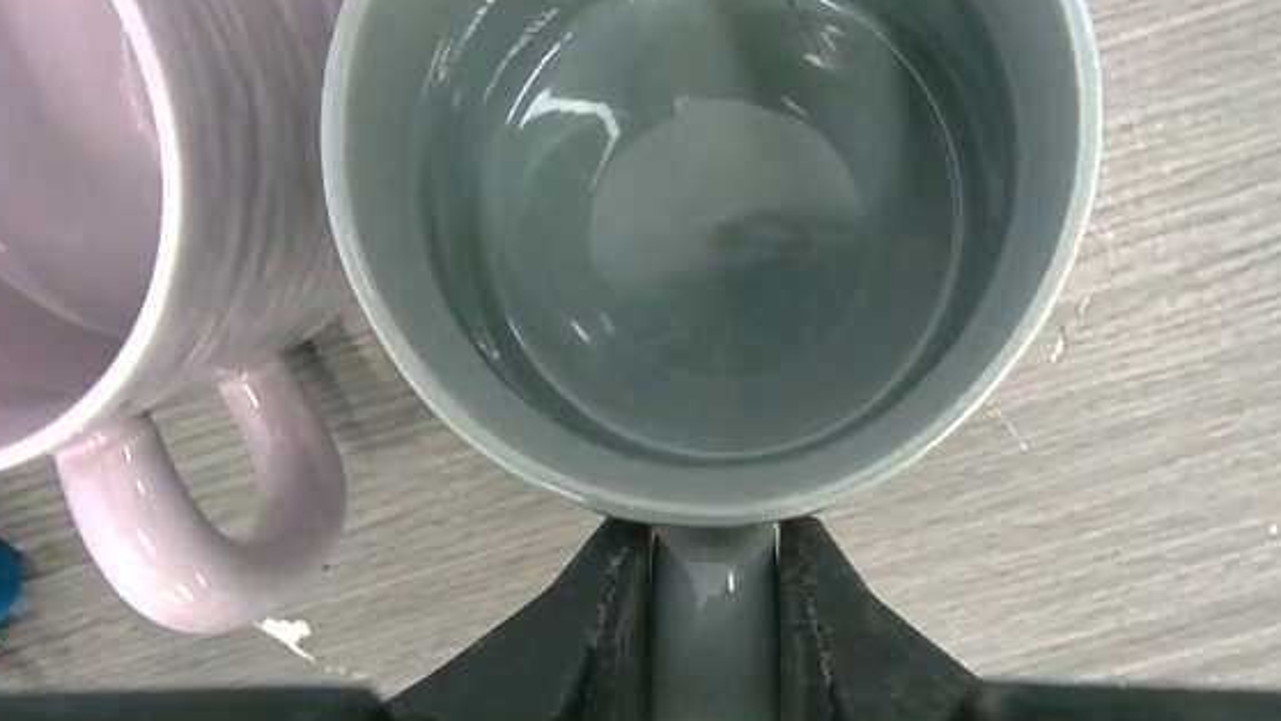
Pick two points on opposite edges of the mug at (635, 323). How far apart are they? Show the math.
Physical span: about 7.6 cm
Endpoints: (373, 323), (1043, 323)
Apparent span = 1043 - 373 = 670 px
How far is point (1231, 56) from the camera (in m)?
0.201
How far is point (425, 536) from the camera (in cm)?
22.9
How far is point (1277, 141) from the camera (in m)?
0.206
